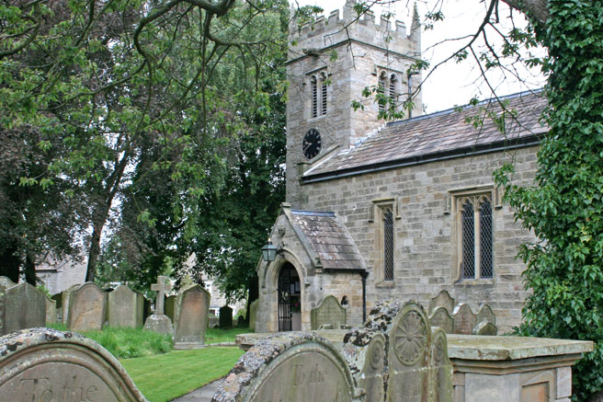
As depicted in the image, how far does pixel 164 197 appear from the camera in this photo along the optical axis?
1106 inches

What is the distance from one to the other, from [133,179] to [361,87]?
950 centimetres

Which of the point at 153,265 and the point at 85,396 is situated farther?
the point at 153,265

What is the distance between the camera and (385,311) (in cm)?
413

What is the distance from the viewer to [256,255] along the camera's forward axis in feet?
93.0

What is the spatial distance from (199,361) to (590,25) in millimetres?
10643

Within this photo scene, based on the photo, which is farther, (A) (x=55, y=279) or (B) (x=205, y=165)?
(A) (x=55, y=279)

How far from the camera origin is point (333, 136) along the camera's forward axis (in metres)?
27.0

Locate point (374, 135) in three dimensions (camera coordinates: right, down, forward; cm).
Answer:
(279, -248, 2639)

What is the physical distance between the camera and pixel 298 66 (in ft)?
96.0

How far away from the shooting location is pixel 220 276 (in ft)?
102

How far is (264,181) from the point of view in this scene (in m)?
30.8

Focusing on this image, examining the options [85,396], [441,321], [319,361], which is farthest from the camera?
[441,321]

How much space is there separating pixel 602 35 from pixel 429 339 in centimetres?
433

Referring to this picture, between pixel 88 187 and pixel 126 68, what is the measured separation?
500 inches

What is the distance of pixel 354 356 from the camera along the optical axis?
380 centimetres

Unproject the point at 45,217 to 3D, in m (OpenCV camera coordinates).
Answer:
(-8.25, 0.54, 22.20)

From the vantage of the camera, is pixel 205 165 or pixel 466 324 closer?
pixel 466 324

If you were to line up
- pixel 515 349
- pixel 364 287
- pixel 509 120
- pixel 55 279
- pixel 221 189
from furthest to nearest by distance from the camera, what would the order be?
1. pixel 55 279
2. pixel 221 189
3. pixel 364 287
4. pixel 509 120
5. pixel 515 349

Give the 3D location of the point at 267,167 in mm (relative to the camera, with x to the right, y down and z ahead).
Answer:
(-1497, -1466, 30815)

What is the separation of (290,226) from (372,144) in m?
5.12

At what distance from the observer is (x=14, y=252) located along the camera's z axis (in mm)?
23165

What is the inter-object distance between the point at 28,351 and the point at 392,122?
25.0m
